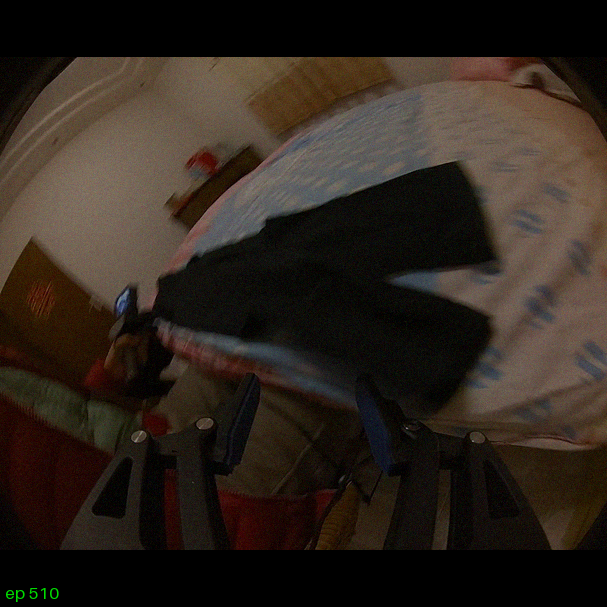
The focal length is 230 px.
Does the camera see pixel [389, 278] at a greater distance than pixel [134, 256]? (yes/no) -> no
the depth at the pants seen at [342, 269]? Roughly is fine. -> It's 20cm away.
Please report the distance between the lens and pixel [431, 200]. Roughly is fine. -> Roughly 17cm from the viewpoint.
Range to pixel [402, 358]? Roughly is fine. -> It's roughly 14cm from the lens.
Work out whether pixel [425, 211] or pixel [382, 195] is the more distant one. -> Pixel [382, 195] lies farther out.
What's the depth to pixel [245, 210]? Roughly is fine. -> Its depth is about 57cm.
